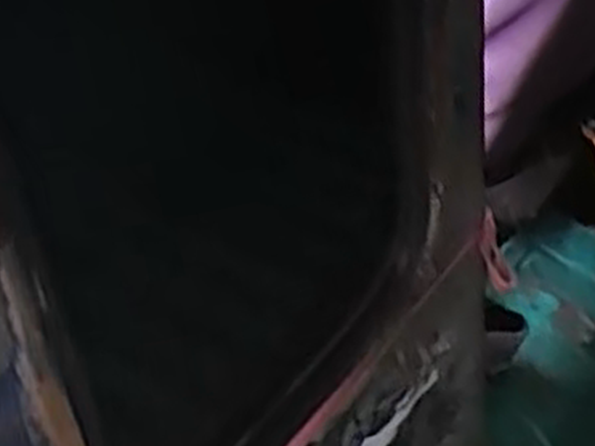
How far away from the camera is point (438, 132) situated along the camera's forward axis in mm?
608

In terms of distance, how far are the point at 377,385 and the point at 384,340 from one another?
3.2 cm

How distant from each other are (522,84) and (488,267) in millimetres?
411

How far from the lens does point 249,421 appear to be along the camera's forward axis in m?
0.569

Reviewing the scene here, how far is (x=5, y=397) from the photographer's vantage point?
395 mm

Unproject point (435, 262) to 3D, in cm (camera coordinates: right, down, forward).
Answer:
(8.7, 2.5, 65.3)

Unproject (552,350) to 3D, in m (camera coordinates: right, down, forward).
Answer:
(0.255, 0.128, 1.037)

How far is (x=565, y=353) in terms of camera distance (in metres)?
1.042

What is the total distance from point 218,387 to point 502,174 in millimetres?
666

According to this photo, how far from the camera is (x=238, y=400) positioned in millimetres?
552

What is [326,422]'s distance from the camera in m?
0.605

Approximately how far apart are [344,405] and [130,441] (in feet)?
0.552

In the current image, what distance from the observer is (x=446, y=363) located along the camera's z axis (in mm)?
714

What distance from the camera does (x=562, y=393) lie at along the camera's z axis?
3.394 ft

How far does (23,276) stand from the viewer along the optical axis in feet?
1.256

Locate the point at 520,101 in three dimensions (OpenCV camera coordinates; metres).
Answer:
(0.234, -0.126, 1.069)
